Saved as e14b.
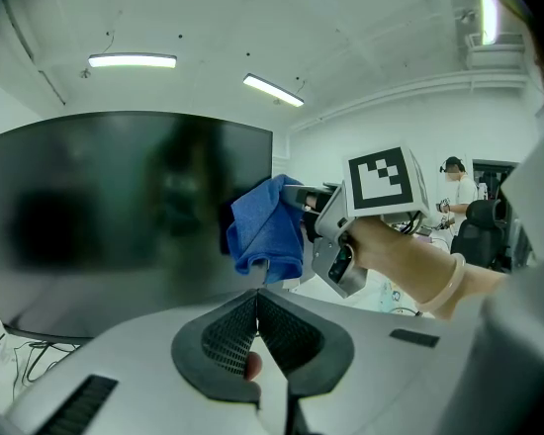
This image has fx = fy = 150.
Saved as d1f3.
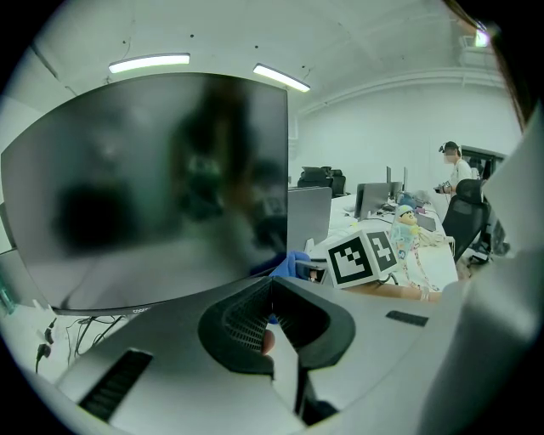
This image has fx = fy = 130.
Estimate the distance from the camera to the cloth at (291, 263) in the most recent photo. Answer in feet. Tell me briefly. Estimated at 0.9 feet.
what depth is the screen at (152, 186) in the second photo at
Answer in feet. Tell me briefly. It's roughly 0.4 feet from the lens.
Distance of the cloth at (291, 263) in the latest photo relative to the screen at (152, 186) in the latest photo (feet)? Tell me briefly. Around 0.9 feet, point to point.
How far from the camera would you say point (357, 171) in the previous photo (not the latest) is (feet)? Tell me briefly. 0.5 feet from the camera.
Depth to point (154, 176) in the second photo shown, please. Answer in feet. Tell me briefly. Roughly 0.4 feet.
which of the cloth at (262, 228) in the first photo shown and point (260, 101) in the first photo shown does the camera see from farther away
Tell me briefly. Point (260, 101) in the first photo shown is farther.
